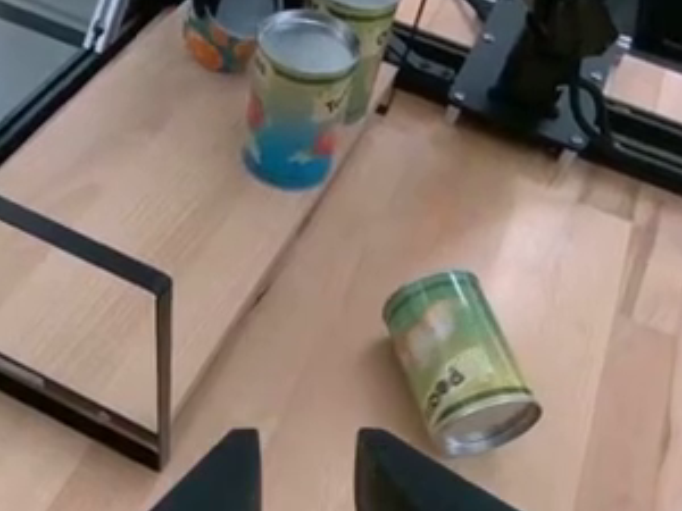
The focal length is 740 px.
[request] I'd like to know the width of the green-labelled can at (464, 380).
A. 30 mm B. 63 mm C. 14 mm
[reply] B
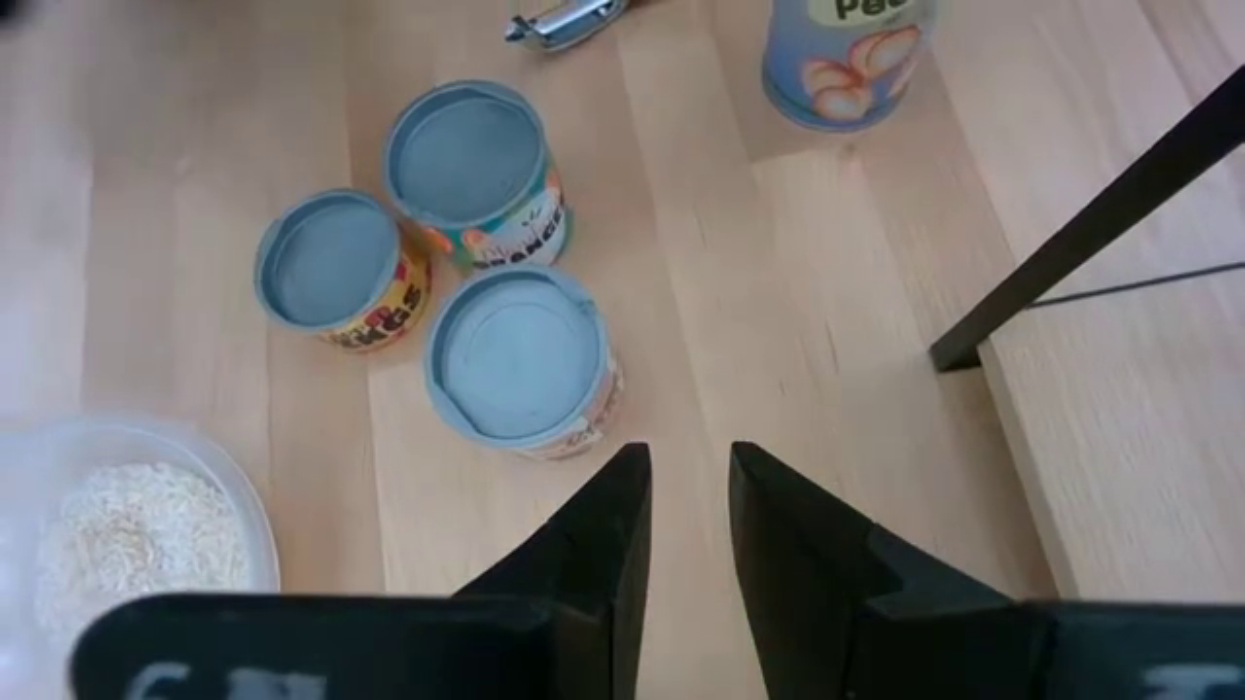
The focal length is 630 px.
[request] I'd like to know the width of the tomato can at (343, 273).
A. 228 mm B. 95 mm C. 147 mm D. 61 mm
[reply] D
